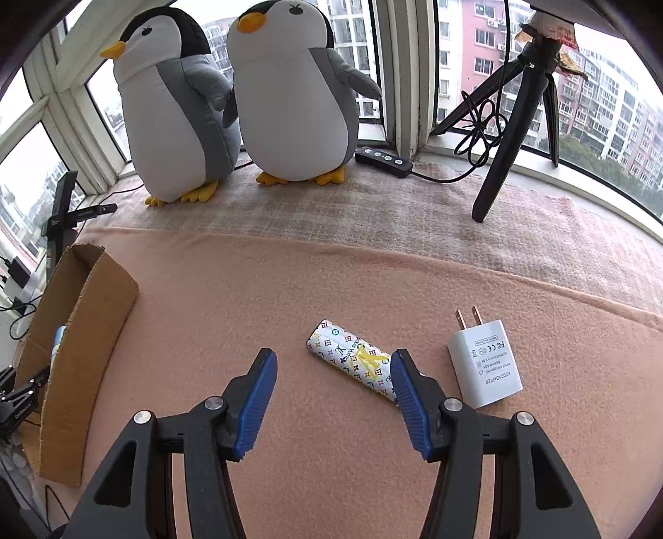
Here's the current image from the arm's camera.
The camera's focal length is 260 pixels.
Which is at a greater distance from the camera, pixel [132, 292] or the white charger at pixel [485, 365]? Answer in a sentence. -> Pixel [132, 292] lies farther out.
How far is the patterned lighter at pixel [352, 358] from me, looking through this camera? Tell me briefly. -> 0.148 m, roughly.
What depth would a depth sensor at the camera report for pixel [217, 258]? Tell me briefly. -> 0.223 m from the camera.
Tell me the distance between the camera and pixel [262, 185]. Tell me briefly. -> Roughly 0.280 m from the viewpoint.
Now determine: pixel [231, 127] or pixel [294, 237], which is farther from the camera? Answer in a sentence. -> Pixel [231, 127] is more distant.
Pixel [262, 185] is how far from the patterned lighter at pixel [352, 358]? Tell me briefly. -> Around 0.231 m, point to point.
